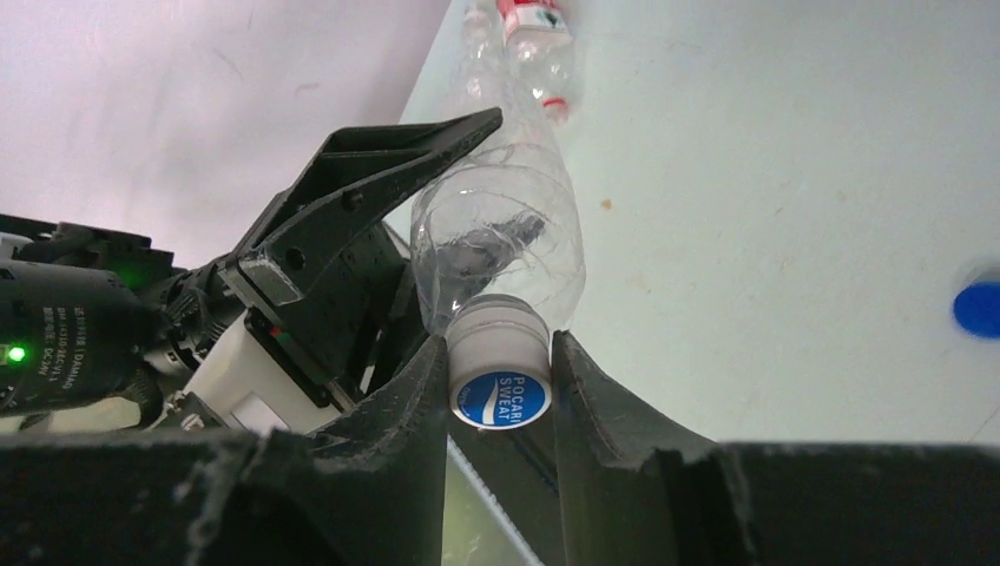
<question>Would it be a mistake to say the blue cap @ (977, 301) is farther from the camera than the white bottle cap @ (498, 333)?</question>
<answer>no</answer>
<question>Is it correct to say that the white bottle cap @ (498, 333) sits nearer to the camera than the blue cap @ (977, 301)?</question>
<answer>yes</answer>
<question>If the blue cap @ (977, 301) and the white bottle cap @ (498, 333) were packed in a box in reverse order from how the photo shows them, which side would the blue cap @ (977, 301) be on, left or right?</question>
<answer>left</answer>
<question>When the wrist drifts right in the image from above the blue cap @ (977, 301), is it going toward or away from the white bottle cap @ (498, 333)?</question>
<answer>away from</answer>
